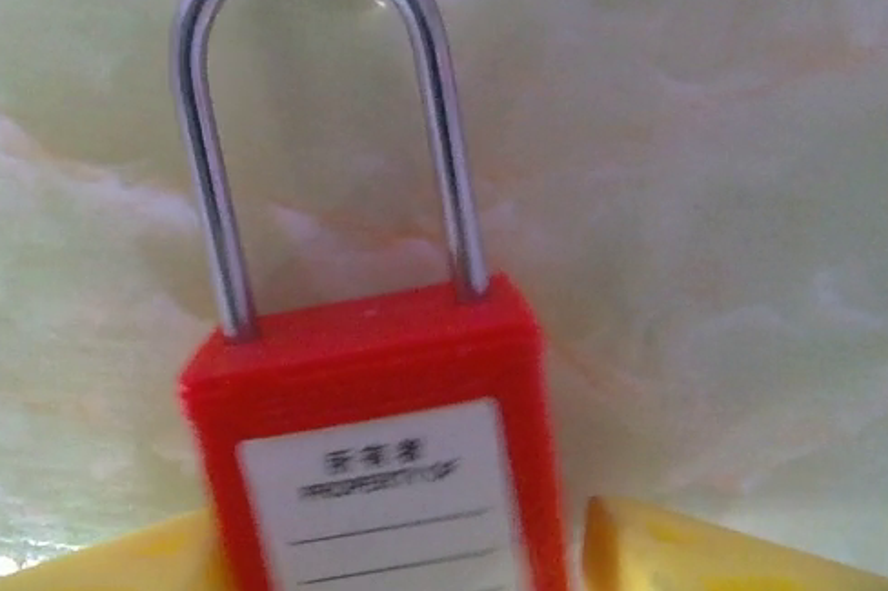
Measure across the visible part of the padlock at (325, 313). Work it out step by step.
True span ≈ 3.4 cm
Edge pixels: (218, 327), (516, 290)
Span in the image = √((516 - 218)² + (327 - 290)²) = 300 px
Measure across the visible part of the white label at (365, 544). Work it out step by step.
True span ≈ 2.7 cm
Edge pixels: (269, 562), (516, 518)
Span in the image = √((516 - 269)² + (562 - 518)²) = 251 px
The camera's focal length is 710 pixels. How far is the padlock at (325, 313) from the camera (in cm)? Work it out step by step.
Distance from the camera = focal length × true span / span in the image = 710 × 3.4 / 300 = 8.0 cm
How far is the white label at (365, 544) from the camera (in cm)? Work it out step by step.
Distance from the camera = focal length × true span / span in the image = 710 × 2.7 / 251 = 7.6 cm
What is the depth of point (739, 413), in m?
0.096
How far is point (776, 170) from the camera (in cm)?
8.9
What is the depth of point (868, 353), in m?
0.095
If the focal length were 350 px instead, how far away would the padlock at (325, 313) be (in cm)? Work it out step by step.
Distance from the camera = focal length × true span / span in the image = 350 × 3.4 / 300 = 4.0 cm
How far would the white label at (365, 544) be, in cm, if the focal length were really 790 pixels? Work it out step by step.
Distance from the camera = focal length × true span / span in the image = 790 × 2.7 / 251 = 8.5 cm
